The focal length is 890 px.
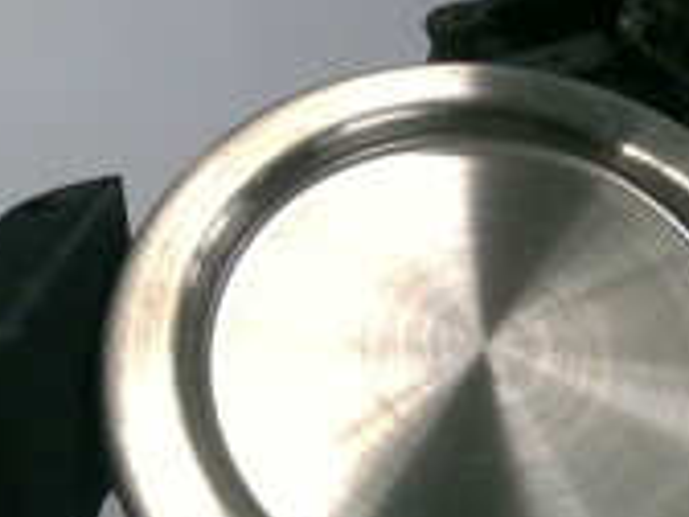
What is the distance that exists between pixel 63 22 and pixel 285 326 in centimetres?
40.6

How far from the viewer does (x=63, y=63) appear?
0.425 meters

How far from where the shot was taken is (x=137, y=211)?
0.360 metres

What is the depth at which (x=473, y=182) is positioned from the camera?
91 millimetres

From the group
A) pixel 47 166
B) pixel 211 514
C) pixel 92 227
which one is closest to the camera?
pixel 211 514

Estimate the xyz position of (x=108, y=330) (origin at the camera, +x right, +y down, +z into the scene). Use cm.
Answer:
(-2.1, 0.7, 8.3)

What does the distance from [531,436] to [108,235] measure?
48mm

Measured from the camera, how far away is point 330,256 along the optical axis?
8.8 centimetres

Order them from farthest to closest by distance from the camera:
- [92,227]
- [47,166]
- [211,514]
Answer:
1. [47,166]
2. [92,227]
3. [211,514]

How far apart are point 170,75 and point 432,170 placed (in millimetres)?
352

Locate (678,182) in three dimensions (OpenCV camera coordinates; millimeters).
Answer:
(34, -8, 88)

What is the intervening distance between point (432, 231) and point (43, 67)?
1.223ft

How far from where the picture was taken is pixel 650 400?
0.256 feet

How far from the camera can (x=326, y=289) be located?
3.36 inches

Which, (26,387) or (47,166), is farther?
(47,166)

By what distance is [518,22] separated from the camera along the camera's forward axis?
0.219 meters

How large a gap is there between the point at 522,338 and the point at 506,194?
0.016 m

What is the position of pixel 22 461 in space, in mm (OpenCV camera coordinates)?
(-26, 17, 74)

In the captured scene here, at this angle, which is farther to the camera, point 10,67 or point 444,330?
point 10,67

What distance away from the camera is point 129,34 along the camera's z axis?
445mm

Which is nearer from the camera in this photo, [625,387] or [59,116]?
[625,387]

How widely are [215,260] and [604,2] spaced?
155mm

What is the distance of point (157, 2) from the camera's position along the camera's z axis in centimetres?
46.9
